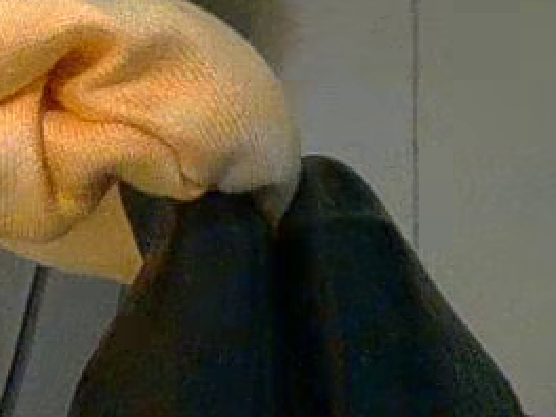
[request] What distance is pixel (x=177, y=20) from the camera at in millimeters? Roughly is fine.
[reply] The camera is 74 mm from pixel (x=177, y=20).
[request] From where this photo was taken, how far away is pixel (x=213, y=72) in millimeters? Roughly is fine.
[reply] It's 75 mm away.
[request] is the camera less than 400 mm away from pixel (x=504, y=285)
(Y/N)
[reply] N.
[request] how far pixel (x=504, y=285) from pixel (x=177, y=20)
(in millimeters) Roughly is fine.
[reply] ~771 mm
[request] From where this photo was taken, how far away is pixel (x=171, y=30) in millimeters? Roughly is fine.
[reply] It's 73 mm away.
